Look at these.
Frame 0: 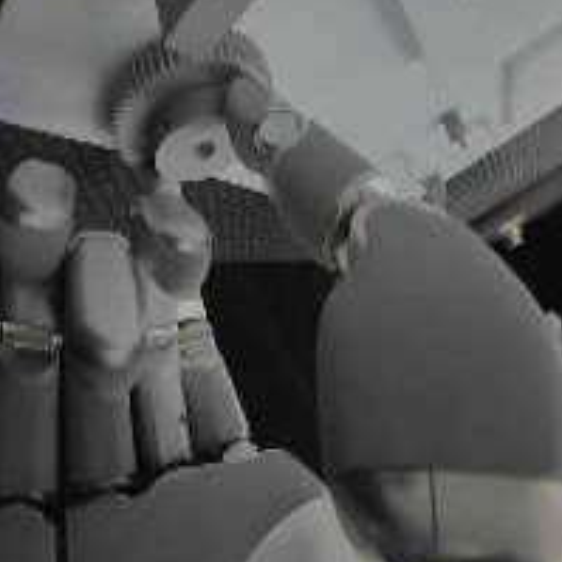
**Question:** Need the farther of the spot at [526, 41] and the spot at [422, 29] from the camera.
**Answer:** the spot at [526, 41]

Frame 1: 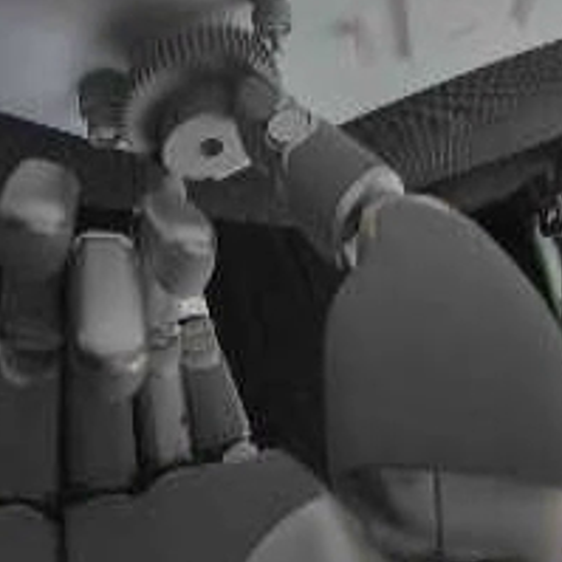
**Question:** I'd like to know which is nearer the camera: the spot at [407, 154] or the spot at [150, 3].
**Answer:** the spot at [150, 3]

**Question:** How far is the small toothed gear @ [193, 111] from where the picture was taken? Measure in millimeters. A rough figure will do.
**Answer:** about 114 mm

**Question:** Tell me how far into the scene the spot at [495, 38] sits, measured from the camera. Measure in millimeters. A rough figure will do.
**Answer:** about 182 mm

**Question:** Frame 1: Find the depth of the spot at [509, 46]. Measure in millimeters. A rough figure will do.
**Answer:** about 196 mm

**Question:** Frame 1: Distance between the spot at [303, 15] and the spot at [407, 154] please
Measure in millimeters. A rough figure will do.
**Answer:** about 302 mm

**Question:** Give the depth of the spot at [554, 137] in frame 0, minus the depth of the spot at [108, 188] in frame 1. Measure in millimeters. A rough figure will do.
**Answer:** 153 mm

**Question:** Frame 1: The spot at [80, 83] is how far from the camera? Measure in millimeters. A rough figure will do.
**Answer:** about 133 mm

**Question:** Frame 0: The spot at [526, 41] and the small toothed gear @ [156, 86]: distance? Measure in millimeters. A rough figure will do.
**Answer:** about 203 mm

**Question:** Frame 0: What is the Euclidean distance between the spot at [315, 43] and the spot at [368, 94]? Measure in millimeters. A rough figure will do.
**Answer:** about 55 mm

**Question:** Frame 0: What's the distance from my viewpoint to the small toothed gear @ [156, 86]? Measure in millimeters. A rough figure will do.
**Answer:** about 105 mm

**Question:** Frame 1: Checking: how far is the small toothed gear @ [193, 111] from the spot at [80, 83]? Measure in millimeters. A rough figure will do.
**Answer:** about 61 mm

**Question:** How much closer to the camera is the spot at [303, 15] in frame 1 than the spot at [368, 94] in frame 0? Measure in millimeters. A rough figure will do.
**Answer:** 38 mm

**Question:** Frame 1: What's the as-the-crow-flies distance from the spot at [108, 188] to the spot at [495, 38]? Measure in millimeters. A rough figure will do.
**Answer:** about 274 mm

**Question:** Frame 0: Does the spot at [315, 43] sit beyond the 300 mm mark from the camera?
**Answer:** no

